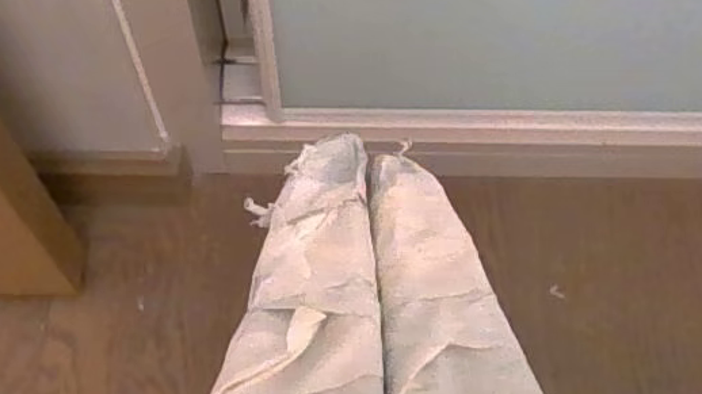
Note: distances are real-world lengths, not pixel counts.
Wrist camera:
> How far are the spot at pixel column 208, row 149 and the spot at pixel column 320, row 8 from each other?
It comes to 206 millimetres.
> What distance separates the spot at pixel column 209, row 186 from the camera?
That's 819 millimetres.
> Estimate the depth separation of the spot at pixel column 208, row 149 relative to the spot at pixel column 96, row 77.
Depth difference is 136 millimetres.
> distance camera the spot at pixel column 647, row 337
About 767 millimetres from the camera.
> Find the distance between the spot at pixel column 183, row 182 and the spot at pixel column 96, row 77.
~164 millimetres
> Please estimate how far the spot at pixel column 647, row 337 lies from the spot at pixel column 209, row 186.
It's about 410 millimetres.
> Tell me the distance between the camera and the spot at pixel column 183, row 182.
Estimated at 791 millimetres.
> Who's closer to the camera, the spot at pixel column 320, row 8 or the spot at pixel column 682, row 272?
The spot at pixel column 320, row 8 sits closer.
